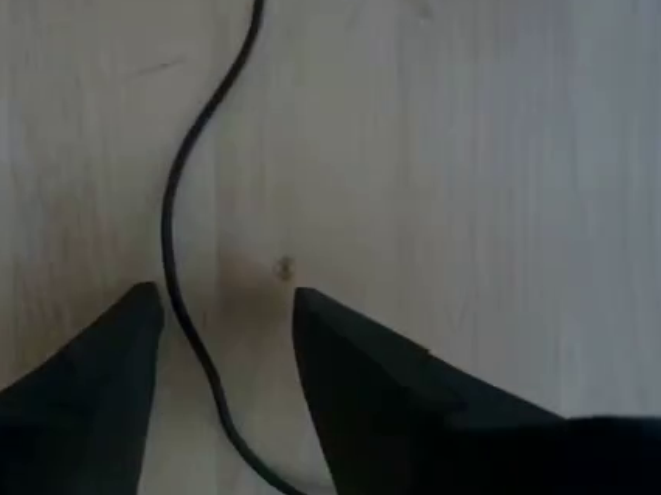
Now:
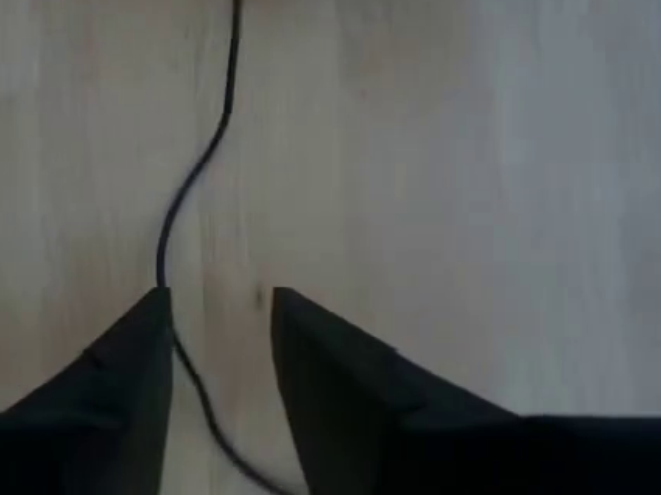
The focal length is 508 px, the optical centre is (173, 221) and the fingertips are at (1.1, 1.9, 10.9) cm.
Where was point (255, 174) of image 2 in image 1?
[287, 110]
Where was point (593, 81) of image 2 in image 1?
out of view
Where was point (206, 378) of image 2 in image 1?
[220, 371]
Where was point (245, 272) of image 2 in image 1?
[268, 237]
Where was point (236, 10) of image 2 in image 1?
out of view
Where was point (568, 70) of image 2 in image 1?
out of view
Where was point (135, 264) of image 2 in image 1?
[133, 223]
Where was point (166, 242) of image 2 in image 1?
[173, 202]
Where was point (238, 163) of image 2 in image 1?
[264, 93]
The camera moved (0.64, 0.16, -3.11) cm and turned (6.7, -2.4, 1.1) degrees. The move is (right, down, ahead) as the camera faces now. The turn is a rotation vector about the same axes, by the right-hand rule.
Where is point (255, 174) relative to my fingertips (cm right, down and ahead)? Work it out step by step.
Match in image 1: (287, 110)
Lens distortion: small
Without the rotation = (287, 110) rotated by (-6.7, 2.4, -1.1) degrees = (306, 168)
Disparity in x = 306 - 255 = 51 px
Pixels from centre = 306 - 173 = 133 px
Depth = (focal length × move right - pixels from centre × move ahead) / disparity = (508 × 0.64 - 133 × (-3.11)) / 51 = (325.12 - (-413.63)) / 51 = 738.75 / 51 = 14.5 cm
Right of the camera = (x - centre x) × depth / focal length = (255 - 173) × 14.5 / 508 = 2.3 cm
Down from the camera = (y - centre y) × depth / focal length = (174 - 221) × 14.5 / 508 = -1.3 cm
Offset = (right, down, depth) - fingertips = (2.3, -1.3, 14.5) - (1.1, 1.9, 10.9) = (1.2, -3.2, 3.6) cm
Between the fingers? no
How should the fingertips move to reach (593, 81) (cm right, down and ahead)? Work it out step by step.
Match in image 1: out of view, so can't triangulate
Estimated depth ≈ 15.8 cm
Right of the camera = (x - centre x) × depth / focal length = (593 - 173) × 15.8 / 508 = 13.1 cm
Down from the camera = (y - centre y) × depth / focal length = (81 - 221) × 15.8 / 508 = -4.4 cm
Offset = (right, down, depth) - fingertips = (13.1, -4.4, 15.8) - (1.1, 1.9, 10.9) = (12.0, -6.3, 4.9) cm
Between the fingers? no
